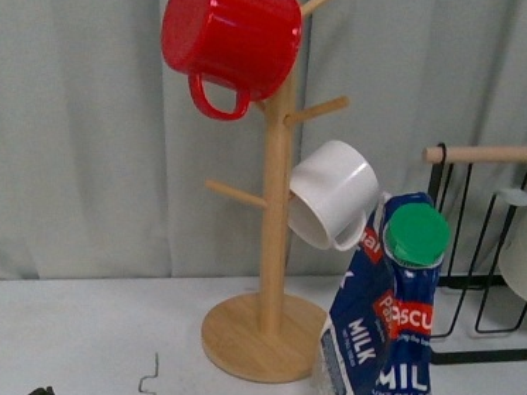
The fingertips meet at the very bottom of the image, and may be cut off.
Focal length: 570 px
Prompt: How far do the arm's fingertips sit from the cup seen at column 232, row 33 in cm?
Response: 28.4 centimetres.

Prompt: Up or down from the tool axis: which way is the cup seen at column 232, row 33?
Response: Up.

